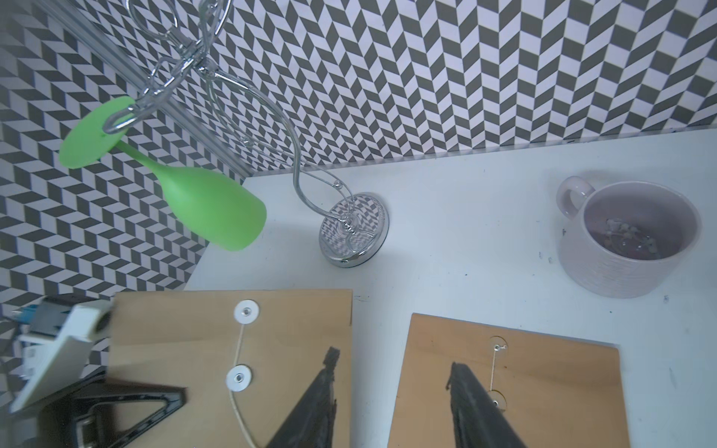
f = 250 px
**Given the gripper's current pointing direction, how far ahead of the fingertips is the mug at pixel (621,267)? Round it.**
14 cm

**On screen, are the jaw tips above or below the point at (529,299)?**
below

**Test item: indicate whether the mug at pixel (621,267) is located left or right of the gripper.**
right

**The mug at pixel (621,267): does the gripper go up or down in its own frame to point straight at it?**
down

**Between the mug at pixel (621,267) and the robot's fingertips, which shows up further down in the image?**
the robot's fingertips

